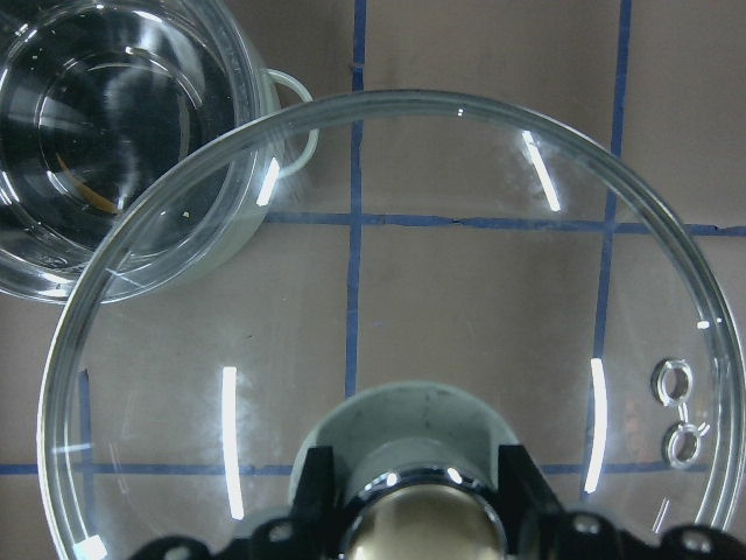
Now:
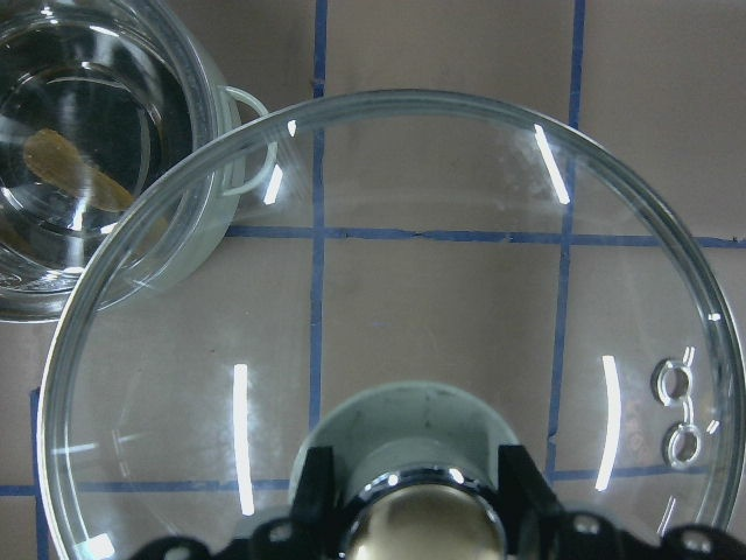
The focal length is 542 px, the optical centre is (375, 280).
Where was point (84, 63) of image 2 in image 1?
[128, 48]
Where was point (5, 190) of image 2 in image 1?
[49, 174]
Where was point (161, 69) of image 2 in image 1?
[203, 53]
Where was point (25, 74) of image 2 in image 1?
[70, 59]
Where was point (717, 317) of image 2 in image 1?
moved
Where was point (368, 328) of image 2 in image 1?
[405, 316]
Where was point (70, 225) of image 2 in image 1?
[113, 210]
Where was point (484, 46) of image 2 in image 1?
[527, 28]
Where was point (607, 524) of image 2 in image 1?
on the gripper
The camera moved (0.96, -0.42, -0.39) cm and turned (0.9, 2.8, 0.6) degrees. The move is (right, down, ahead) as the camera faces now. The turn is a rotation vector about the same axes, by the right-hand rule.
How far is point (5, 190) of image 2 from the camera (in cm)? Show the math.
Match in image 1: (49, 174)
Lens distortion: small
Corrected for the turn = (49, 174) rotated by (-0.9, -2.8, -0.6) degrees = (12, 183)
Shift in x = 12 - 5 = 7 px, too small to triangulate
Depth: about 41.4 cm
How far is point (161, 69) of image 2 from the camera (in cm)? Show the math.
Match in image 1: (203, 53)
Lens distortion: small
Corrected for the turn = (203, 53) rotated by (-0.9, -2.8, -0.6) degrees = (172, 61)
Shift in x = 172 - 161 = 11 px
Pixels from centre = 172 - 375 = -203 px
Depth = (focal length * move right - pixels from centre * move ahead) / shift = (542 * 0.96 - (-203) * (-0.39)) / 11 = (520.32 - 79.17) / 11 = 441.15 / 11 = 40.1 cm
